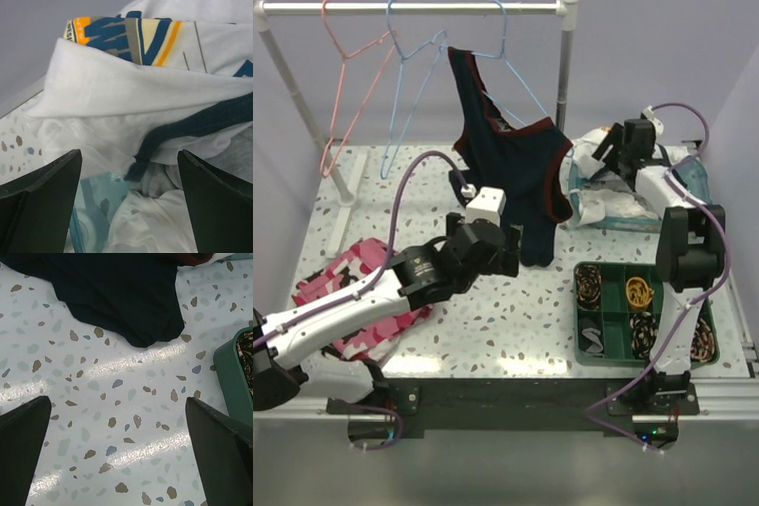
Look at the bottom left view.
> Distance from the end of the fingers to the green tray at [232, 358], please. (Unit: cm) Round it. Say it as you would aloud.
Twenty-three centimetres
